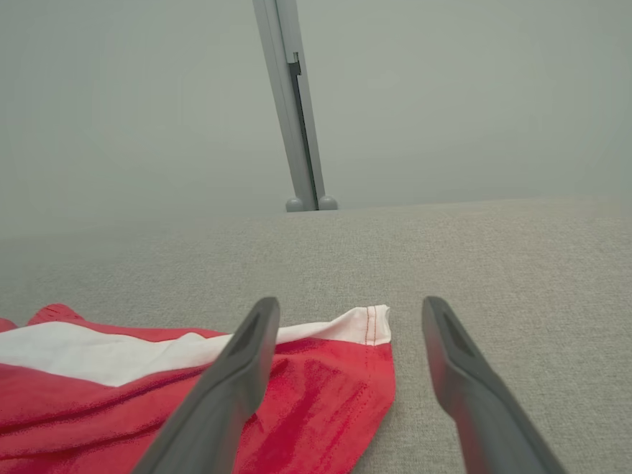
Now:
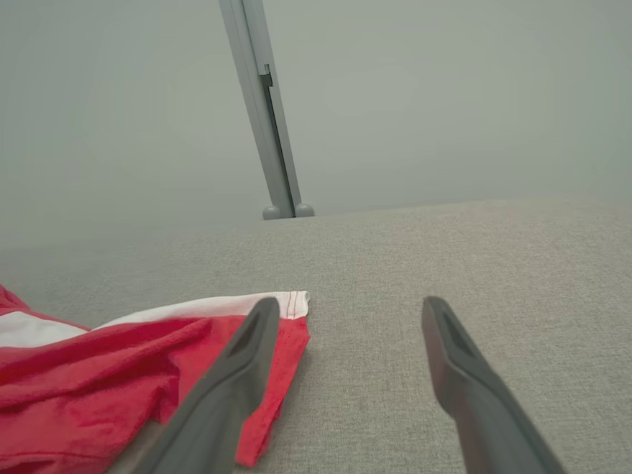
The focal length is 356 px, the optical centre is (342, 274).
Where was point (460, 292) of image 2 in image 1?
[499, 294]
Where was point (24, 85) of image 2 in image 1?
[53, 70]
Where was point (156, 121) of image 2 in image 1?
[182, 110]
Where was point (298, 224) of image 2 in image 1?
[325, 218]
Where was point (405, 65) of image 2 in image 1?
[438, 55]
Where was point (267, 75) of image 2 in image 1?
[295, 63]
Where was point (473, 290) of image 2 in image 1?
[513, 293]
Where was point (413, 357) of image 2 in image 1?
hidden
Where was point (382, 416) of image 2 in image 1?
[420, 424]
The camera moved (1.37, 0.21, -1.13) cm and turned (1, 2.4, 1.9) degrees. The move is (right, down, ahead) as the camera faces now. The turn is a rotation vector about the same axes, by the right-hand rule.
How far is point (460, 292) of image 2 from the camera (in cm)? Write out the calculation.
In image 1: (499, 294)
Lens distortion: small
Without the rotation = (499, 294) rotated by (-1, -2.4, -1.9) degrees = (482, 295)
Parallax in x = 482 - 460 = 22 px
Pixels from centre = 482 - 342 = 140 px
Depth = (focal length * move right - pixels from centre * move ahead) / parallax = (356 * 1.37 - 140 * (-1.13)) / 22 = (487.72 - (-158.2)) / 22 = 645.92 / 22 = 29.4 cm
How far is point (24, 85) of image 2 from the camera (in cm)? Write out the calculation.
In image 1: (53, 70)
Lens distortion: too large to triangulate
Estimated depth: about 64.8 cm
